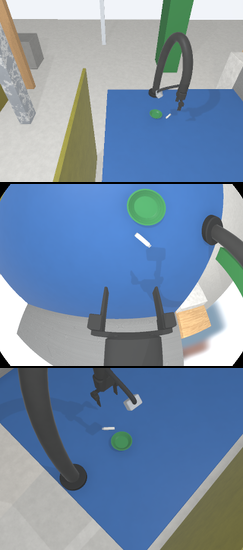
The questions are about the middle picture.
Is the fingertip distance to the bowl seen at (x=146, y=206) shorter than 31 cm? Yes.
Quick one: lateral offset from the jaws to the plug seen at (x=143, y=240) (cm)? Right: 3.1 cm.
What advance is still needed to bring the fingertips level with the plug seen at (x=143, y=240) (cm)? About 11.4 cm.
